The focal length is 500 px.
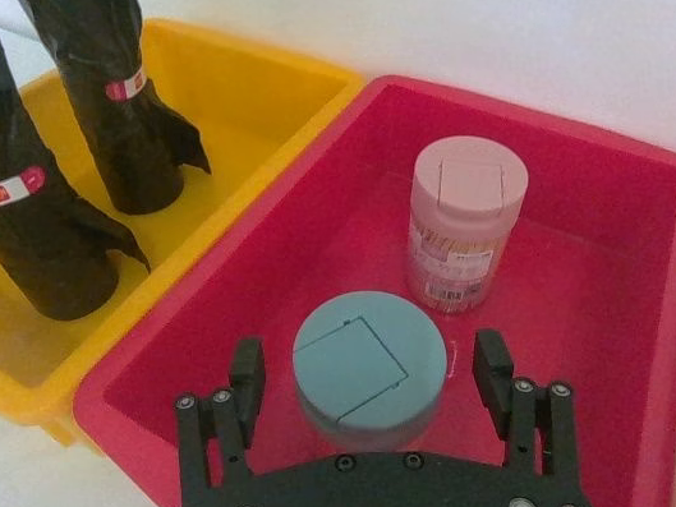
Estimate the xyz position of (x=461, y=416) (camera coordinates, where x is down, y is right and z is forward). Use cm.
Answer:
(7.5, 5.7, 23.2)

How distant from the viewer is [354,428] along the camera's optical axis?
14.7 centimetres

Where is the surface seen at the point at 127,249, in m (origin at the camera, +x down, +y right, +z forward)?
(-0.002, -0.112, 0.268)

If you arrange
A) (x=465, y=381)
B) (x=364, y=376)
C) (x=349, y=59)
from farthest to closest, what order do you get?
(x=349, y=59), (x=465, y=381), (x=364, y=376)

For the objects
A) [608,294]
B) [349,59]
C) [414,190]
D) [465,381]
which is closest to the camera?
[414,190]

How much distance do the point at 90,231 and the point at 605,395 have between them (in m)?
0.245

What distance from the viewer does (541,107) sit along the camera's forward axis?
0.914 ft

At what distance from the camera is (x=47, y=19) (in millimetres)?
219

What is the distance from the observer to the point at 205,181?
33.8 cm

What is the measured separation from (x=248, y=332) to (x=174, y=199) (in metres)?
0.124

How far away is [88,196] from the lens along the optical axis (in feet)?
1.081

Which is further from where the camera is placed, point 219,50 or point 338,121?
point 219,50

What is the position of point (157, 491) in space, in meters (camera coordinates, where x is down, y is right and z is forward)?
(0.071, -0.054, 0.153)

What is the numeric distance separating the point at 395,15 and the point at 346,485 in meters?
0.261

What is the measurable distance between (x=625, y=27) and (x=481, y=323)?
160 millimetres

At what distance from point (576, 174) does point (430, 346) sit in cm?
16.5

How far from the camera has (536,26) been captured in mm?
251

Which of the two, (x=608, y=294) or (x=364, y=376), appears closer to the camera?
(x=364, y=376)

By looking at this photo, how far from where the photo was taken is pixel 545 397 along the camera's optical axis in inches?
5.80

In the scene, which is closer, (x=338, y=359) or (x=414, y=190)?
(x=338, y=359)

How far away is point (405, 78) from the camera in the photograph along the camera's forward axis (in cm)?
29.5

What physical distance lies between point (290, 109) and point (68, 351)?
0.195 m

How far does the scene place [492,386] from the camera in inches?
6.07
